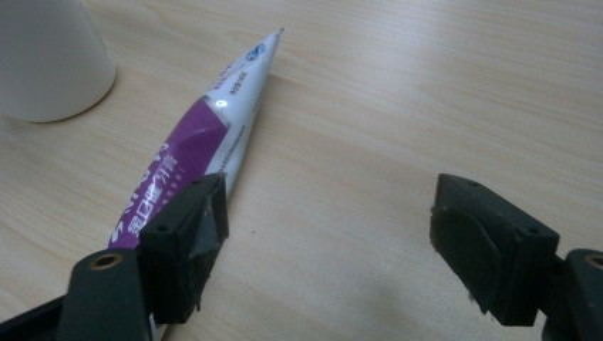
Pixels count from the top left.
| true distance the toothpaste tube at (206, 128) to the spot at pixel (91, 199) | 7 cm. |
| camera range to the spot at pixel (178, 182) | 13 cm. |
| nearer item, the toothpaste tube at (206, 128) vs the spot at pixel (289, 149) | The toothpaste tube at (206, 128). |
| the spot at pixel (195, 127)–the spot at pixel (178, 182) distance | 3 cm. |
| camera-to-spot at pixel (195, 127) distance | 14 cm. |
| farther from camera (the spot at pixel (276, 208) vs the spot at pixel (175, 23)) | The spot at pixel (175, 23). |
